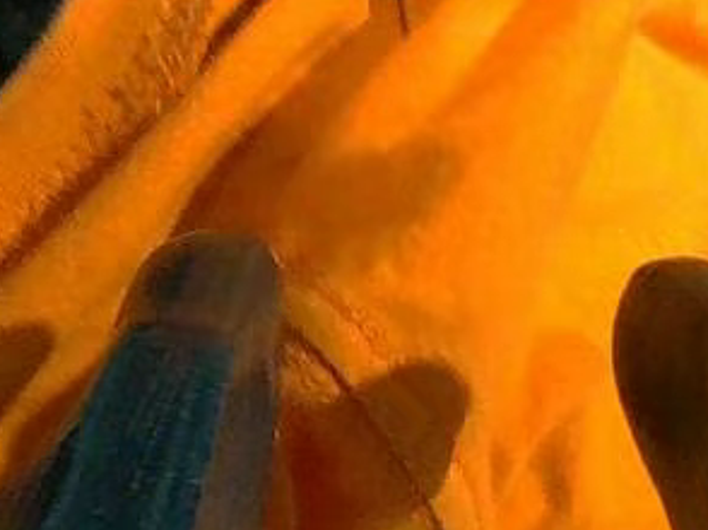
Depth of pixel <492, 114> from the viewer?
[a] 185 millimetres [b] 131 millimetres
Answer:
[b] 131 millimetres
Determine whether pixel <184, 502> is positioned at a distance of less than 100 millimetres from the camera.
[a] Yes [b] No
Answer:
[a] Yes
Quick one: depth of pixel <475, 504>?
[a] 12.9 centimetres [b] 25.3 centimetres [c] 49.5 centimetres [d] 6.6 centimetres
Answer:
[a] 12.9 centimetres
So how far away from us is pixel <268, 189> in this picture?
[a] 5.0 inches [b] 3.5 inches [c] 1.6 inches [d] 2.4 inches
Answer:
[a] 5.0 inches
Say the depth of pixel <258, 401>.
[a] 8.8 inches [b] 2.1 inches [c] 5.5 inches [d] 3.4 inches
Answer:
[d] 3.4 inches
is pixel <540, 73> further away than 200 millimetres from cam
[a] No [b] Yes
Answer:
[a] No
